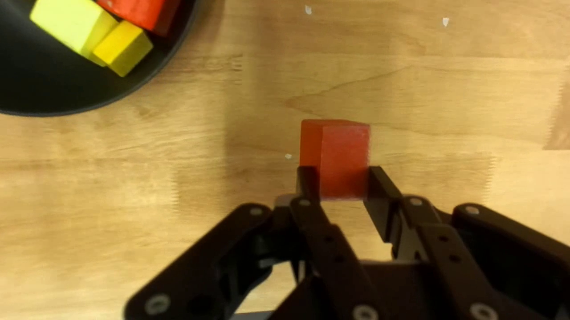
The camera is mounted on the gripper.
### Could you estimate how far the black bowl at <35, 84> is from the camera?
Around 18.1 cm.

### Could you estimate how far the red block at <343, 148> is from the camera?
Around 15.7 cm.

### Could you estimate how far the spot at pixel <42, 230> is from the camera?
Around 24.5 cm.

### Could you estimate how far the spot at pixel <100, 46> is from the camera?
Around 18.5 cm.

### Could you estimate how far the spot at pixel <181, 214> is from the camera?
Around 25.8 cm.

### Could you estimate how far the spot at pixel <327, 15> is from the camera?
Around 23.1 cm.

### Guess how far the spot at pixel <250, 165> is from the lens.
Around 25.5 cm.

